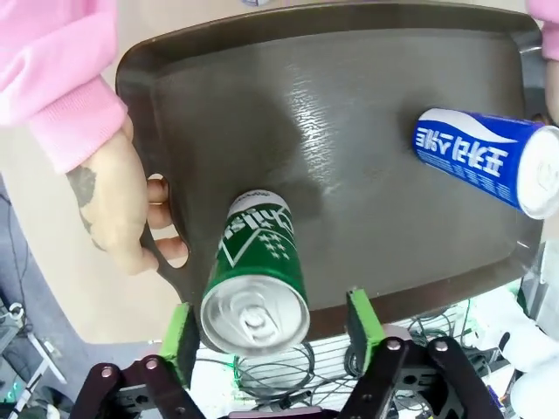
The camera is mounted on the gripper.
**Tell me the distance from the camera to the tray at (331, 132).**
approximately 24cm

**Quick one: pixel (414, 209) nearer the lens than pixel (65, 333)? Reply YES or NO.**
YES

**I need the actual distance from pixel (65, 333) to the tray at (331, 132), not the on-screen one.**
approximately 221cm

**What depth would a depth sensor at the camera report for pixel (316, 59)?**
approximately 22cm

**How much depth separates pixel (135, 386) from pixel (497, 40)?**
approximately 13cm

**Estimate the camera's range to pixel (428, 278).**
approximately 30cm

**I'd like the distance from the camera to pixel (316, 291).**
approximately 30cm

**distance from pixel (135, 386) to pixel (316, 59)?**
approximately 23cm

